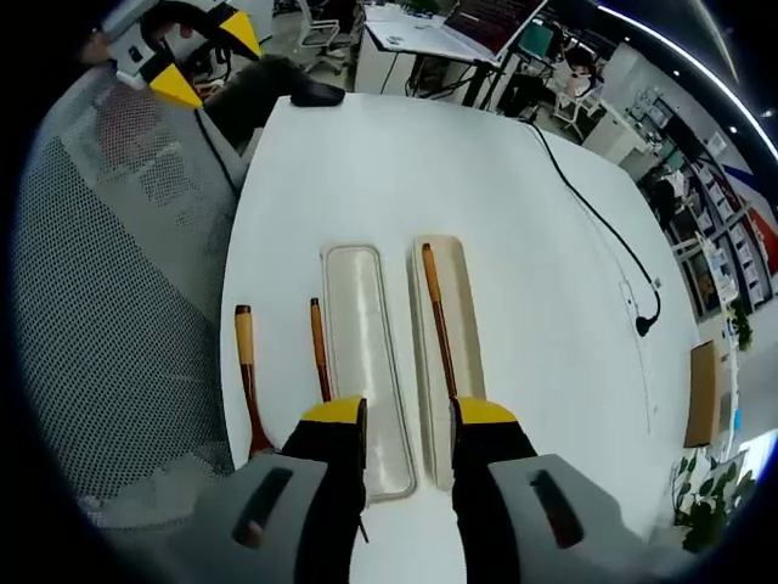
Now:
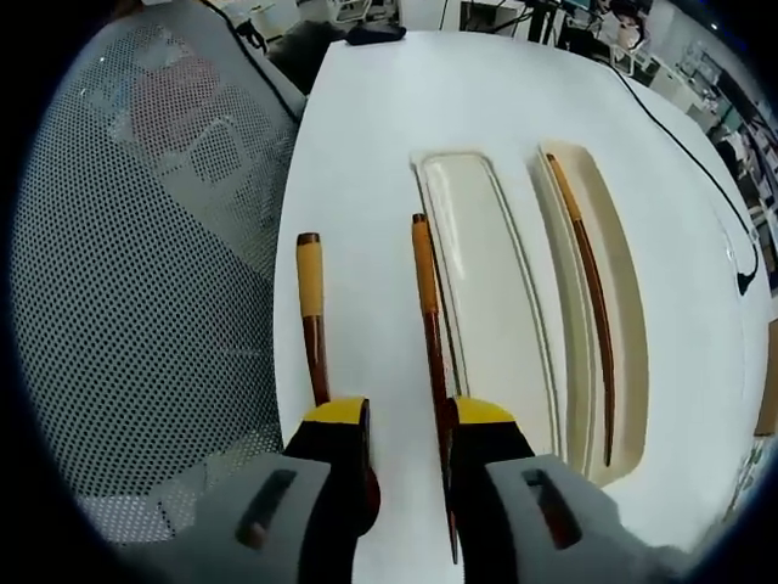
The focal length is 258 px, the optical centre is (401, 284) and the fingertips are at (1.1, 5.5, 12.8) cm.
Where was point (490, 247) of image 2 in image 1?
[365, 326]
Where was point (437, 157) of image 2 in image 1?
[338, 249]
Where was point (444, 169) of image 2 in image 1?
[341, 261]
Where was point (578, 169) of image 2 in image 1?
[449, 254]
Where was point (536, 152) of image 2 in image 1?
[413, 245]
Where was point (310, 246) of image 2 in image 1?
[244, 315]
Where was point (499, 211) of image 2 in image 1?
[376, 298]
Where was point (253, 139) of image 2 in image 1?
[196, 191]
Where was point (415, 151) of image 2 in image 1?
[325, 243]
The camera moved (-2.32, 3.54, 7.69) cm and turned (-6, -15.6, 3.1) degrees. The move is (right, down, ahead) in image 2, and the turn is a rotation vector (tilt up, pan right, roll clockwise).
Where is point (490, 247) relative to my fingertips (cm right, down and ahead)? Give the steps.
Match in image 1: (365, 326)
Lens distortion: too large to triangulate
Estimated depth ≈ 14.9 cm
Right of the camera ≈ 5.4 cm
Down from the camera ≈ -2.3 cm
From the fingertips = (right, down, depth) - fingertips = (5.4, -2.3, 14.9) - (1.1, 5.5, 12.8) = (4.3, -7.8, 2.1) cm
Between the fingers? no
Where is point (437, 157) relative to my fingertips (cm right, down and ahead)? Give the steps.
Match in image 1: (338, 249)
Lens distortion: too large to triangulate
Estimated depth ≈ 17.4 cm
Right of the camera ≈ 2.6 cm
Down from the camera ≈ -9.5 cm
From the fingertips = (right, down, depth) - fingertips = (2.6, -9.5, 17.4) - (1.1, 5.5, 12.8) = (1.5, -15.0, 4.6) cm
Between the fingers? no
